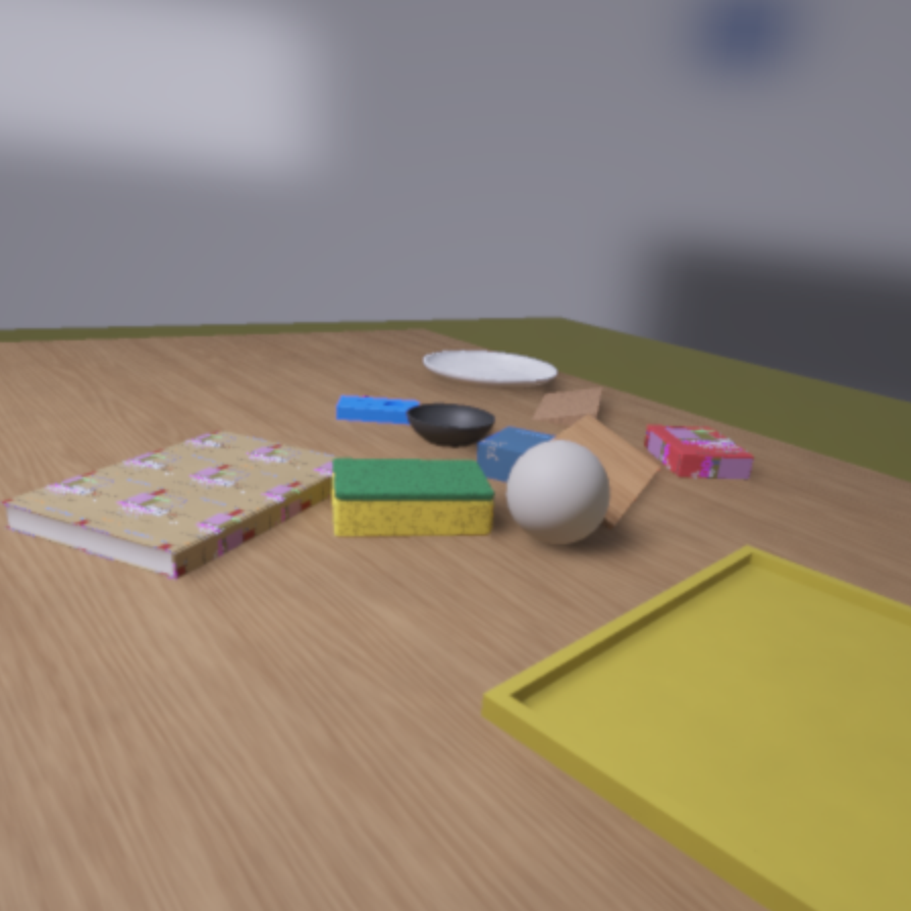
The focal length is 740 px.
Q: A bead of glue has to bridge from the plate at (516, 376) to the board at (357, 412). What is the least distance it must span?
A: Around 122 millimetres.
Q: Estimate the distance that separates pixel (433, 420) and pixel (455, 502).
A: Around 238 millimetres.
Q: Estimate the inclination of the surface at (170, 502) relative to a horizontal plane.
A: Around 0 deg.
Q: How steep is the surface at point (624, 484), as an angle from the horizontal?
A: Around 26 deg.
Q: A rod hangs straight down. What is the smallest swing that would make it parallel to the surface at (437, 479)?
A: Around 90 deg.
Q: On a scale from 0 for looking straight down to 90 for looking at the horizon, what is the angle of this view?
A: Around 72 deg.
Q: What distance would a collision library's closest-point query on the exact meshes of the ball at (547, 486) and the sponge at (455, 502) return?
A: Around 8 millimetres.
